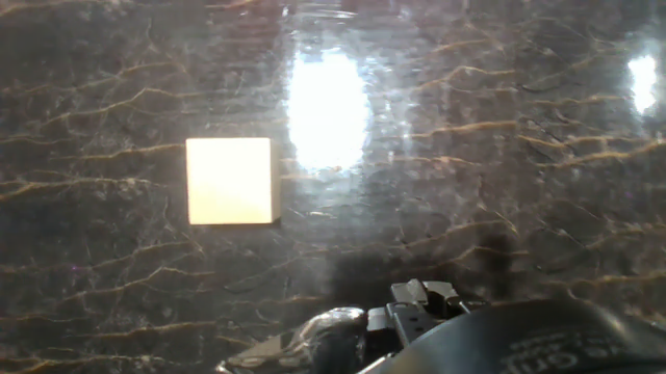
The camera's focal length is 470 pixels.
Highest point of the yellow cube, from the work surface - 60 mm
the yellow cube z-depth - 328 mm
